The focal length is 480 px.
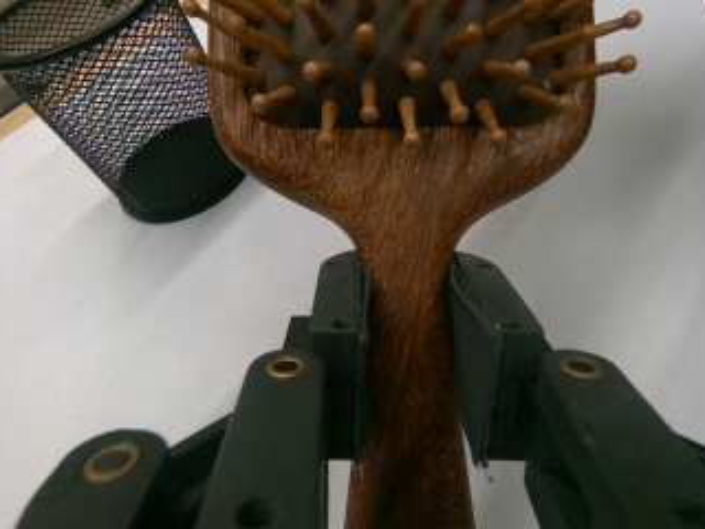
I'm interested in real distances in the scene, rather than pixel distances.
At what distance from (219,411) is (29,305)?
0.13 meters

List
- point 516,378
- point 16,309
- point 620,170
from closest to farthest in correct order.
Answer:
point 516,378 → point 620,170 → point 16,309

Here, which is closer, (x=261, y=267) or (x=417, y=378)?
(x=417, y=378)

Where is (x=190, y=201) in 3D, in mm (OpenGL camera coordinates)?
(-84, 32, -248)

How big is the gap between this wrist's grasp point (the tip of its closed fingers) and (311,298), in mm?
94

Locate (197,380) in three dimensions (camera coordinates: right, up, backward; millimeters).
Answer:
(-62, -46, -192)

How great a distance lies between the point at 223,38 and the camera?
0.290 feet

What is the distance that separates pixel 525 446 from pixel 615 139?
184 millimetres

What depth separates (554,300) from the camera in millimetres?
174

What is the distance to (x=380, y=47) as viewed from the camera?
3.42 inches

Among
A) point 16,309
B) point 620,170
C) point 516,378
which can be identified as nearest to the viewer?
point 516,378

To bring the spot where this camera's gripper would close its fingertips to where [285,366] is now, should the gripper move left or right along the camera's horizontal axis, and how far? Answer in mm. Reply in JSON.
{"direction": "left", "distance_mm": 21}

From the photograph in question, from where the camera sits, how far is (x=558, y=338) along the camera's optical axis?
166 mm

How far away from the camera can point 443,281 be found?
9.0 centimetres

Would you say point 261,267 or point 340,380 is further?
point 261,267

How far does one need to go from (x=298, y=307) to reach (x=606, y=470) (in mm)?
159

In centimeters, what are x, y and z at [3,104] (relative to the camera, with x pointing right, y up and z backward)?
(-128.0, 58.5, -175.3)

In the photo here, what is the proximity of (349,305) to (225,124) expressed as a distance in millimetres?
42

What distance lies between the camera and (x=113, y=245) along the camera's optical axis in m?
0.26

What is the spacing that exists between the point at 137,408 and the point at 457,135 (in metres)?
0.17

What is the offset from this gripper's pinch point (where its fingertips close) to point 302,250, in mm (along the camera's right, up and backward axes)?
(-33, 14, -107)

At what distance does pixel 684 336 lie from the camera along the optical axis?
0.15 m

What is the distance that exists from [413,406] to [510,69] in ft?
0.20

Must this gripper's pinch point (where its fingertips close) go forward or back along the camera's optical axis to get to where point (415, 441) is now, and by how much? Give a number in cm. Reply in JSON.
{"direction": "back", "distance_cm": 2.7}

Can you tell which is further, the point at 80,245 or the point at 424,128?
the point at 80,245

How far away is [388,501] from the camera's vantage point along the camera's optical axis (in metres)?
0.09

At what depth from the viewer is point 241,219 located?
0.24 metres
